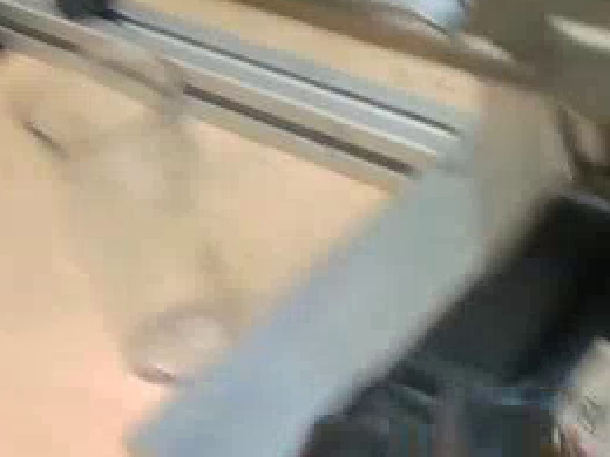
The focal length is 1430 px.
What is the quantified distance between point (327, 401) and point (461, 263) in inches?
2.89

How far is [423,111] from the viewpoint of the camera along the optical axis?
62.7 centimetres

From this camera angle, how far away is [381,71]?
0.667 meters

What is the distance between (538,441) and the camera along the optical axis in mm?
104

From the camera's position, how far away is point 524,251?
25.8 centimetres

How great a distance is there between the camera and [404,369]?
0.790 feet

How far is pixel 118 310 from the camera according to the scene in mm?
507

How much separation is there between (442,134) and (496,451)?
494 mm

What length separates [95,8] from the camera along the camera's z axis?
2.205 ft

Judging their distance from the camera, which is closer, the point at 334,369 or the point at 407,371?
the point at 407,371

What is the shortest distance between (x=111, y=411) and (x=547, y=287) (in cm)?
30.3

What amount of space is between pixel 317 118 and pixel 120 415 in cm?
16.1

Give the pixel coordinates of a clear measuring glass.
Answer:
(144, 256)

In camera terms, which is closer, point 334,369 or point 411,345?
point 411,345

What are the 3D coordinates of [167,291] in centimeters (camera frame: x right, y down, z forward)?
(-4.7, 2.2, 50.0)

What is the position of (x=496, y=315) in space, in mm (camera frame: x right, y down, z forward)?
(33, 15, 247)

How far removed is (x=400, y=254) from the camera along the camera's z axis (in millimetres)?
490
